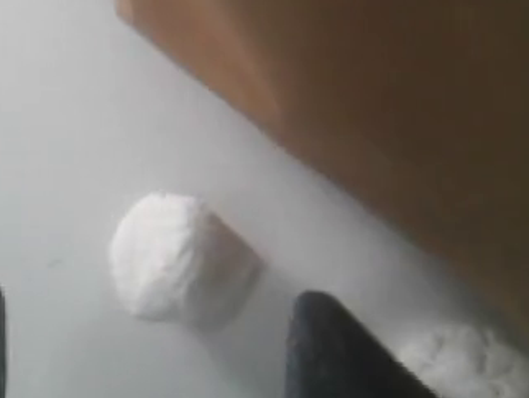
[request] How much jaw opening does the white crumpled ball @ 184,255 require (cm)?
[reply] 2.6 centimeters
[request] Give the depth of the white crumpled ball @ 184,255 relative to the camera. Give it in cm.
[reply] 12.6 centimeters
